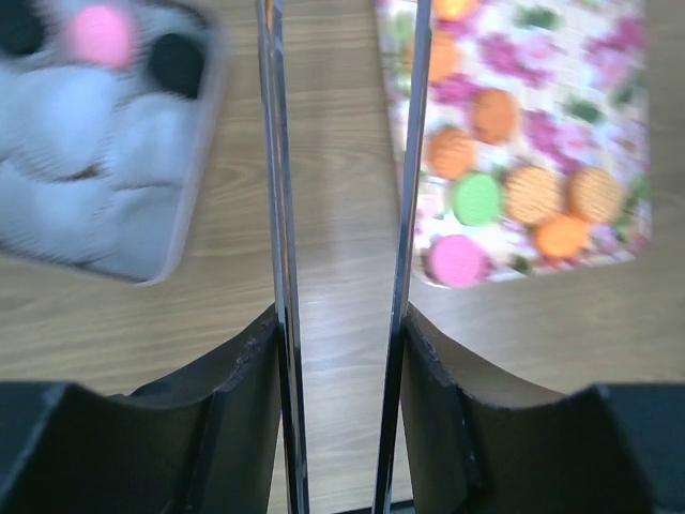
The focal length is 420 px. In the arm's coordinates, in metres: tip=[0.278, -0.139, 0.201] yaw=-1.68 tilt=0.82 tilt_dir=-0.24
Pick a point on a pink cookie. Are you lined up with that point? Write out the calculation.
Pink cookie: pixel (99, 32)
Going straight down, the gripper lands at: (311, 265)
Gap right in the image: about -0.141 m
Gap up in the image: about 0.162 m
Image right, in the arm's axes = (cos(yaw), sin(yaw)) = (cos(-1.68), sin(-1.68)) = (-0.109, -0.994)
Image up, in the arm's axes = (-sin(yaw), cos(yaw)) = (0.994, -0.109)
Move = gap right * image right + gap up * image up = -0.141 * (-0.109, -0.994) + 0.162 * (0.994, -0.109) = (0.176, 0.122) m
Target = tip + move = (0.278, -0.139) + (0.176, 0.122) = (0.454, -0.017) m
Length of the move = sqrt(0.176^2 + 0.122^2) = 0.214 m
Lined up (within 0.02 m)? 0.214 >= 0.02, so no
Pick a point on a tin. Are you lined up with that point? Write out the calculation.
Tin: pixel (198, 161)
Going straight down, the gripper lands at: (311, 265)
Gap right in the image: about -0.084 m
Gap up in the image: about 0.081 m
Image right, in the arm's axes = (cos(yaw), sin(yaw)) = (cos(-1.68), sin(-1.68)) = (-0.109, -0.994)
Image up, in the arm's axes = (-sin(yaw), cos(yaw)) = (0.994, -0.109)
Move = gap right * image right + gap up * image up = -0.084 * (-0.109, -0.994) + 0.081 * (0.994, -0.109) = (0.090, 0.075) m
Target = tip + move = (0.278, -0.139) + (0.090, 0.075) = (0.368, -0.064) m
Length of the move = sqrt(0.090^2 + 0.075^2) = 0.117 m
Lined up (within 0.02 m)? 0.117 >= 0.02, so no
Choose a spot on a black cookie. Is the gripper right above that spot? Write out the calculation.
Black cookie: pixel (177, 62)
Going straight down, the gripper lands at: (311, 265)
Gap right in the image: about -0.093 m
Gap up in the image: about 0.147 m
Image right, in the arm's axes = (cos(yaw), sin(yaw)) = (cos(-1.68), sin(-1.68)) = (-0.109, -0.994)
Image up, in the arm's axes = (-sin(yaw), cos(yaw)) = (0.994, -0.109)
Move = gap right * image right + gap up * image up = -0.093 * (-0.109, -0.994) + 0.147 * (0.994, -0.109) = (0.156, 0.076) m
Target = tip + move = (0.278, -0.139) + (0.156, 0.076) = (0.434, -0.063) m
Length of the move = sqrt(0.156^2 + 0.076^2) = 0.174 m
Lined up (within 0.02 m)? 0.174 >= 0.02, so no
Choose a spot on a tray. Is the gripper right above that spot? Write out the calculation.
Tray: pixel (610, 96)
Going straight down, the gripper lands at: (311, 265)
Gap right in the image: about 0.258 m
Gap up in the image: about 0.140 m
Image right, in the arm's axes = (cos(yaw), sin(yaw)) = (cos(-1.68), sin(-1.68)) = (-0.109, -0.994)
Image up, in the arm's axes = (-sin(yaw), cos(yaw)) = (0.994, -0.109)
Move = gap right * image right + gap up * image up = 0.258 * (-0.109, -0.994) + 0.140 * (0.994, -0.109) = (0.111, -0.272) m
Target = tip + move = (0.278, -0.139) + (0.111, -0.272) = (0.389, -0.411) m
Length of the move = sqrt(0.111^2 + (-0.272)^2) = 0.294 m
Lined up (within 0.02 m)? 0.294 >= 0.02, so no
